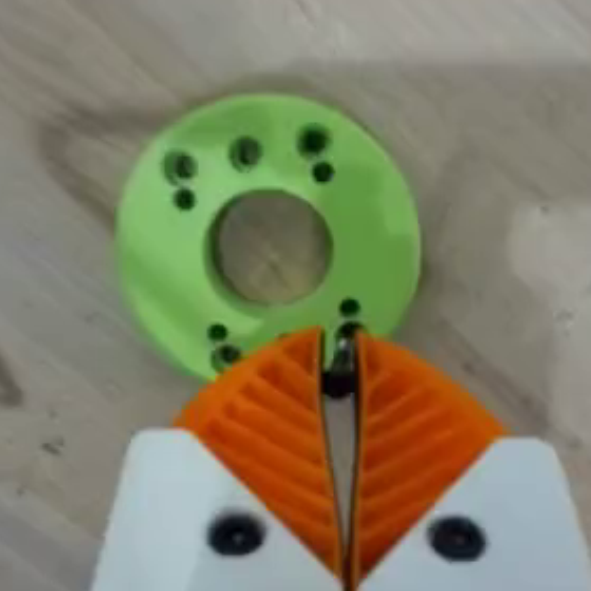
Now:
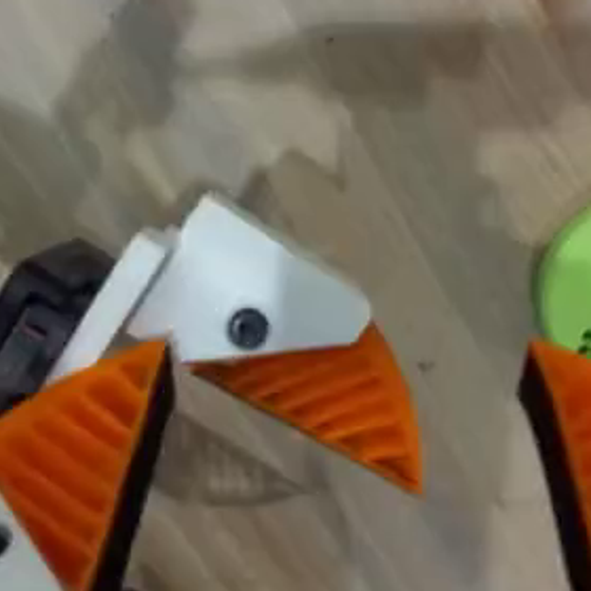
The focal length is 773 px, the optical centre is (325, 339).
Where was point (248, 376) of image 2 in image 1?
moved
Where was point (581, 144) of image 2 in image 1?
[107, 70]
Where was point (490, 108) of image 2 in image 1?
out of view
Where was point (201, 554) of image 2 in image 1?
out of view
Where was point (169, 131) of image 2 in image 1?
out of view
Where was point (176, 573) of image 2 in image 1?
out of view
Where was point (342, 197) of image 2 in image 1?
out of view
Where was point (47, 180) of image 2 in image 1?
out of view
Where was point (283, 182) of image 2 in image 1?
out of view
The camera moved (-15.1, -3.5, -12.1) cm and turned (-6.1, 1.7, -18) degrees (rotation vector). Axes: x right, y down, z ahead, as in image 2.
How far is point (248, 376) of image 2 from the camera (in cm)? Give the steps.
Match in image 1: it moved, so can't triangulate
Depth ≈ 20.3 cm
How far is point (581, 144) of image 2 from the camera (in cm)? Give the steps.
Match in image 1: (107, 70)
Lens distortion: small
With the camera's turn undone = (107, 70) rotated by (6.1, -1.7, 18) degrees = (184, -90)
Shift in x = 184 - 581 = -397 px
Pixels from centre = 184 - 325 = -141 px
Depth = (focal length * move right - pixels from centre * move ahead) / shift = (773 * (-15.1) - (-141) * (-12.1)) / (-397) = (-11672.3 - 1706.1) / (-397) = -13378.4 / (-397) = 33.7 cm
